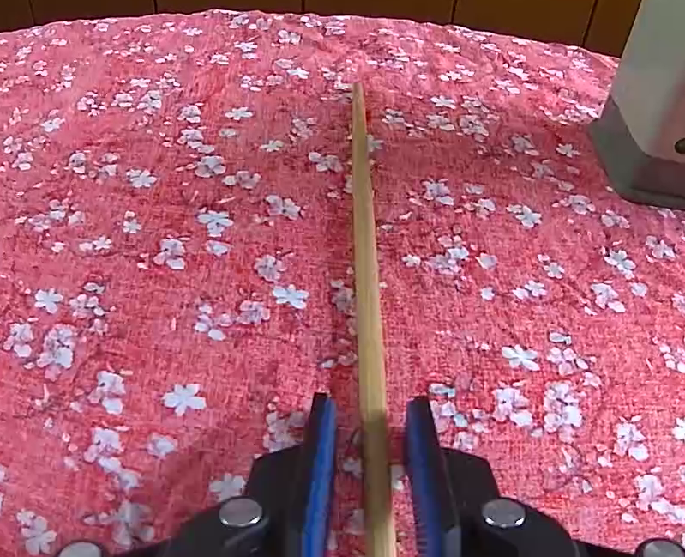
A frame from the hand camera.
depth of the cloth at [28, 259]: 15.7 cm
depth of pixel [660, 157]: 17.7 cm
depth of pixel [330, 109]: 21.7 cm
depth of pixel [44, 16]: 112.5 cm
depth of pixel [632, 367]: 14.1 cm
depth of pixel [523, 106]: 22.9 cm
